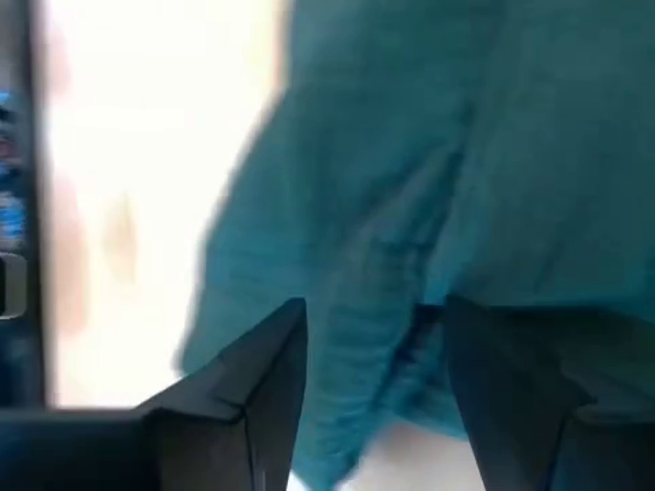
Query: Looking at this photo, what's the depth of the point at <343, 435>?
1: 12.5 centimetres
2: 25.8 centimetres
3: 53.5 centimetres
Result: 1
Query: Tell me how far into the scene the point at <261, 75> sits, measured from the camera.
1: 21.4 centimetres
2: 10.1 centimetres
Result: 1
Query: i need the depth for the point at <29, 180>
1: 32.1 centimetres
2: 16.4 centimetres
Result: 1
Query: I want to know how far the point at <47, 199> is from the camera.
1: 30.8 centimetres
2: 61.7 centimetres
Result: 1
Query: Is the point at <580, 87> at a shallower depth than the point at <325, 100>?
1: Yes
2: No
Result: 1
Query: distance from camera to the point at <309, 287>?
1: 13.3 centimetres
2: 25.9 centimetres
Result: 1
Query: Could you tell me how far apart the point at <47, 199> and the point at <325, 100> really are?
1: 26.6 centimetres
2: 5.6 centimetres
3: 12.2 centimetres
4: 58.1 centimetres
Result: 1
